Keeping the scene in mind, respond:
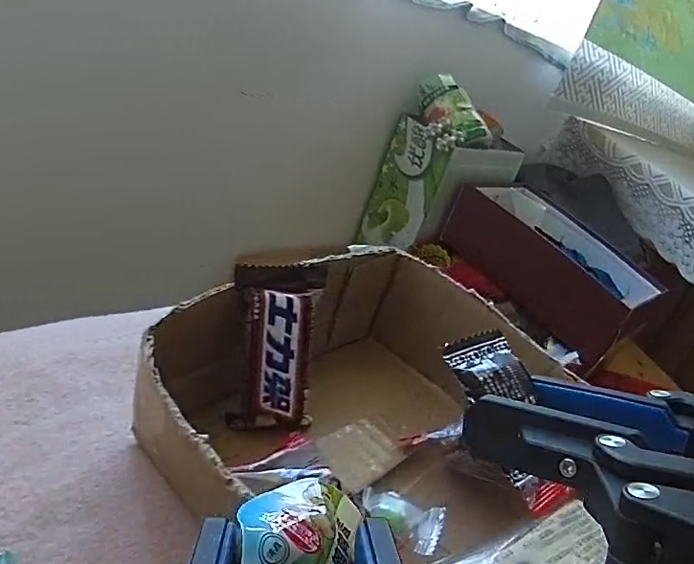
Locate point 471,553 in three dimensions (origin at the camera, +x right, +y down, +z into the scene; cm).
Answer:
(4.8, 9.9, 20.0)

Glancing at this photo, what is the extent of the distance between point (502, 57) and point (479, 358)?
2.884ft

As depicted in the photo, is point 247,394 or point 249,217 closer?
point 247,394

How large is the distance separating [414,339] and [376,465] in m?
0.086

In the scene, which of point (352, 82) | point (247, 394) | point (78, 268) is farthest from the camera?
point (352, 82)

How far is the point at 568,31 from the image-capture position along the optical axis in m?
0.983

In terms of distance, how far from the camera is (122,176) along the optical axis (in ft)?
2.185

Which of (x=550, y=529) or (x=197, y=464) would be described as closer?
(x=197, y=464)

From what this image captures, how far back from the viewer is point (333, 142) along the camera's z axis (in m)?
0.839

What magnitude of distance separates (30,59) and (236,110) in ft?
0.887

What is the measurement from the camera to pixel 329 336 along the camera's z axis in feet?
1.052

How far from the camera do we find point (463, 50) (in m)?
0.867

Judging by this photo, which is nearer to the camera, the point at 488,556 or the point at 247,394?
the point at 488,556

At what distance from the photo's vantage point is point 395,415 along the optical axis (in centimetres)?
29.6

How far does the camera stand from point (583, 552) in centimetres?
20.9

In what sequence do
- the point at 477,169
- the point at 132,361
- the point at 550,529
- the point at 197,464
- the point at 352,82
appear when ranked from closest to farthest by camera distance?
the point at 197,464 → the point at 550,529 → the point at 132,361 → the point at 352,82 → the point at 477,169

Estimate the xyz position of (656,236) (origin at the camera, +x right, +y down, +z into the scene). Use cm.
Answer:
(59.4, -10.9, 102.5)

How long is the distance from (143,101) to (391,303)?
45.1 cm

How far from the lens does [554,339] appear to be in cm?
78.5

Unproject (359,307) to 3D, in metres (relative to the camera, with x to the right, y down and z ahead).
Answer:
(0.007, 0.014, 0.326)

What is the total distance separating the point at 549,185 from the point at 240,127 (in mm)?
580

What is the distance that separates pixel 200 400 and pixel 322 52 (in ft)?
1.963

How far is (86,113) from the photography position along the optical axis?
0.592 metres
